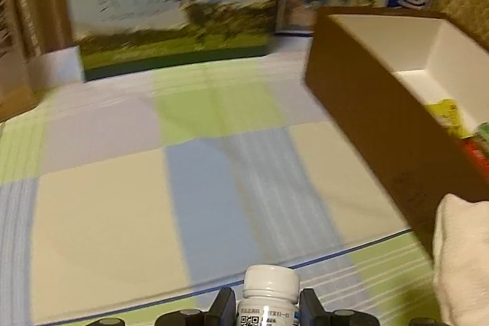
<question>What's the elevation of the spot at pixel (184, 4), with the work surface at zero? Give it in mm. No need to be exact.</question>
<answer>95</answer>
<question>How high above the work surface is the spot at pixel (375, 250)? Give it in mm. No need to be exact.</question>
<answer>0</answer>
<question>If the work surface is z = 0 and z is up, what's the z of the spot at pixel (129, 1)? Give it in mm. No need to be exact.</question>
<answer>110</answer>
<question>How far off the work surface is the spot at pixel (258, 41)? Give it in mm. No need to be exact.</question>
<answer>27</answer>
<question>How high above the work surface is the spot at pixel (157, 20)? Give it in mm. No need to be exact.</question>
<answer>77</answer>
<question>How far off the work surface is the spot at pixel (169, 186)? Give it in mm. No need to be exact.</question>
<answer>0</answer>
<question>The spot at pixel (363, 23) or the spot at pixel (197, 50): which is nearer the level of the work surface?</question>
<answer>spot at pixel (197, 50)</answer>
